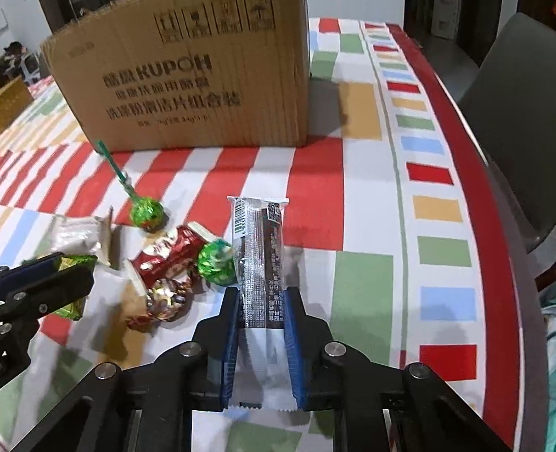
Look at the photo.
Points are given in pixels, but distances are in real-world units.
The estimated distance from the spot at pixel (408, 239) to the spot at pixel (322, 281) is 6.5 cm.
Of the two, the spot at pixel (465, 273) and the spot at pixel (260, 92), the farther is the spot at pixel (260, 92).
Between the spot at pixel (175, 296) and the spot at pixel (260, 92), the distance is 15.0 cm.
